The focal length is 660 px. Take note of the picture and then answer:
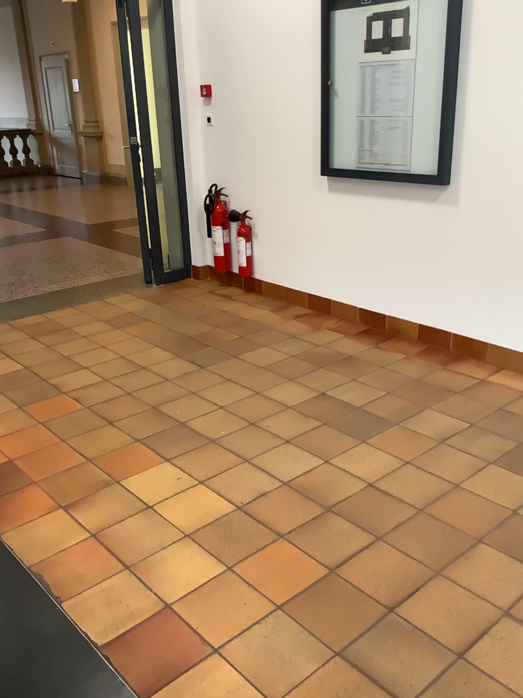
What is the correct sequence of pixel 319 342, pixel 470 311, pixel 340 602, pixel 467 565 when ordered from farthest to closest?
pixel 319 342 → pixel 470 311 → pixel 467 565 → pixel 340 602

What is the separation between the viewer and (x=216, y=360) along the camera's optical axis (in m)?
3.98

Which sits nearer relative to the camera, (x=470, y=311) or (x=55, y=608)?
(x=55, y=608)

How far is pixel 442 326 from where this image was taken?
4.10 meters

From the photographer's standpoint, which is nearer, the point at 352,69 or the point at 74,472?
the point at 74,472

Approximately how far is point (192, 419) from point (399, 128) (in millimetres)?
2118

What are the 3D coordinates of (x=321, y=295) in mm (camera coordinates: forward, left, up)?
(4838, -444, 391)

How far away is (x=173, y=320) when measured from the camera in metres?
4.67

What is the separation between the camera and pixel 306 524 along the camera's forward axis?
2460 millimetres

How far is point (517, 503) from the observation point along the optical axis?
8.32ft

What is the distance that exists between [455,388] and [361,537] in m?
1.42

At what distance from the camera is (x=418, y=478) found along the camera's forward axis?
2.73 metres

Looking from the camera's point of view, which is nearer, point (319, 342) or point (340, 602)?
point (340, 602)

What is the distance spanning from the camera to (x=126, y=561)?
2283mm

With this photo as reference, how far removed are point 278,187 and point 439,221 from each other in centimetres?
139

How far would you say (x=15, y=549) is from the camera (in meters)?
2.35

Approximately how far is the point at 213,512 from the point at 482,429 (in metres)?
1.38

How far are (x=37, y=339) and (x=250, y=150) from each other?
2080mm

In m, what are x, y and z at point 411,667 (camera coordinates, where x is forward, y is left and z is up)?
(1.83, -0.42, -0.89)

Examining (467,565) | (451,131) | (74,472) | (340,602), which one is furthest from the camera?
(451,131)

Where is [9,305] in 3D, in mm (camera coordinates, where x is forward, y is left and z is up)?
(4993, 1908, 332)

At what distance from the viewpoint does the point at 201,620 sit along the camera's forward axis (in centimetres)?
202

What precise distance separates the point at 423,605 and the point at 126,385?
213cm
